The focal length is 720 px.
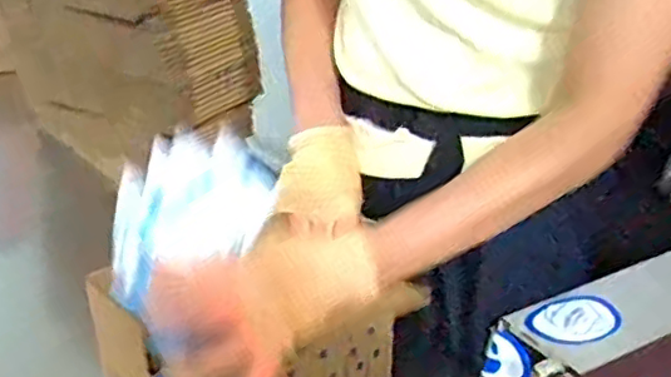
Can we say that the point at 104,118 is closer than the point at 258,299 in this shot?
No

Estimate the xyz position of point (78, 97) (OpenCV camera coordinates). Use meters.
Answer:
(-0.397, -0.138, 1.109)

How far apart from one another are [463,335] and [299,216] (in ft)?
0.710

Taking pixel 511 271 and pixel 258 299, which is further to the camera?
pixel 511 271

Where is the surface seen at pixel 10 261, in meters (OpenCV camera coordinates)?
(-0.985, 0.221, 2.114)

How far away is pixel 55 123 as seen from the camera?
3.802 feet

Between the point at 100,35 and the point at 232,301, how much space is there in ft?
2.143

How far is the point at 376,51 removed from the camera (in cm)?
67.2

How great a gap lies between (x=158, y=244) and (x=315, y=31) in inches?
13.73

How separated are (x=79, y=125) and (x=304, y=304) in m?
0.749

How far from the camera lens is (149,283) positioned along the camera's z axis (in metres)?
0.518

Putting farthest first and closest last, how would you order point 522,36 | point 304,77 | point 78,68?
1. point 78,68
2. point 304,77
3. point 522,36

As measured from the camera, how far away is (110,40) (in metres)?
1.027

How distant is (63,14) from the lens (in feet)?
3.386

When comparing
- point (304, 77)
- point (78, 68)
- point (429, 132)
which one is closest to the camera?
point (429, 132)

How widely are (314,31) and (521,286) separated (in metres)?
0.334

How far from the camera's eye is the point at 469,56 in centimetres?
62.4

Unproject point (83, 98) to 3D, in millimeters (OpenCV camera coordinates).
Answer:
(-388, -136, 1107)

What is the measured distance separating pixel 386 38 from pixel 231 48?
47.2 cm

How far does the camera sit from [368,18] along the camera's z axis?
0.665 metres

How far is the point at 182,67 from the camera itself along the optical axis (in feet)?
3.319

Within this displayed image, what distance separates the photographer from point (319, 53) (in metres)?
0.763

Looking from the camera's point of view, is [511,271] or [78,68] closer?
[511,271]
